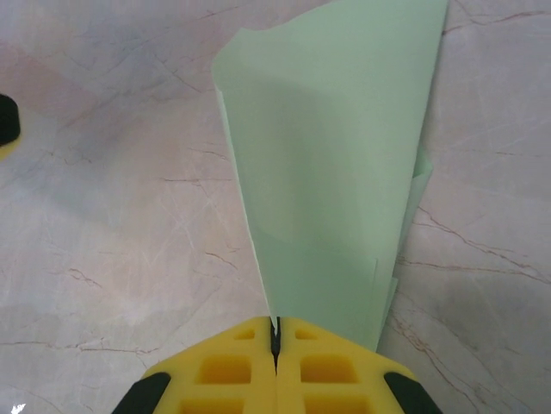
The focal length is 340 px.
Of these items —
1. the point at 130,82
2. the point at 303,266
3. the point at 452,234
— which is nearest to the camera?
the point at 452,234

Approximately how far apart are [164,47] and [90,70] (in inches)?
3.03

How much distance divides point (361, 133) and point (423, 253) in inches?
1.86

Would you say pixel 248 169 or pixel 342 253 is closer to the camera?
pixel 342 253

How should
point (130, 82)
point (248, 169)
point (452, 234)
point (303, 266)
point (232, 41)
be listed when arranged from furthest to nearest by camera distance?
point (130, 82) > point (232, 41) > point (248, 169) > point (303, 266) > point (452, 234)

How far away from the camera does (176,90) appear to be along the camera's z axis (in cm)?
18.7

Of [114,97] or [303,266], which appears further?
[114,97]

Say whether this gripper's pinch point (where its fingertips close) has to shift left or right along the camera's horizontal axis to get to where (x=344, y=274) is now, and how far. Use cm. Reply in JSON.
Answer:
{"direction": "right", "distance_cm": 2.3}

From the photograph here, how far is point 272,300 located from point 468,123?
89 mm

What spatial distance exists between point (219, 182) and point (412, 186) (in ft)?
0.268

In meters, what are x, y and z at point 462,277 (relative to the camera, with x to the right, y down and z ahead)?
(0.055, 0.020, 0.097)

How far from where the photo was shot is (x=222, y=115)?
164mm

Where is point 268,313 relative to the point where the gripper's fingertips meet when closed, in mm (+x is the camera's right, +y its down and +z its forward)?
(-3, 3, 31)

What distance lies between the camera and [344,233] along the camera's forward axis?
11.7 centimetres

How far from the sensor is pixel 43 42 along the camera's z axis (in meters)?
0.304

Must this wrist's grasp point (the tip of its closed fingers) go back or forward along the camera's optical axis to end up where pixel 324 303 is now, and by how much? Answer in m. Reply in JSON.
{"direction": "forward", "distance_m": 0.021}

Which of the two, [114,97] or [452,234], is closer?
[452,234]

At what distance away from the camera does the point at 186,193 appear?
161 mm

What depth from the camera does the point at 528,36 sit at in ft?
0.347

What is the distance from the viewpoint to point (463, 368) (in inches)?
3.58

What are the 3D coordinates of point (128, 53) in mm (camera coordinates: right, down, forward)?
(-95, -103, 224)

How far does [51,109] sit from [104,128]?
83 millimetres

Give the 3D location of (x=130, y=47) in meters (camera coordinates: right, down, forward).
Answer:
(-0.095, -0.108, 0.225)

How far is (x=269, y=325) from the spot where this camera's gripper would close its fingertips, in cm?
1.2

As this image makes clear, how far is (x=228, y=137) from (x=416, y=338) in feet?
0.366

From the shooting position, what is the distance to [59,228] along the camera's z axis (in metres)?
0.207

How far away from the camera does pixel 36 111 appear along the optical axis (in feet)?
0.887
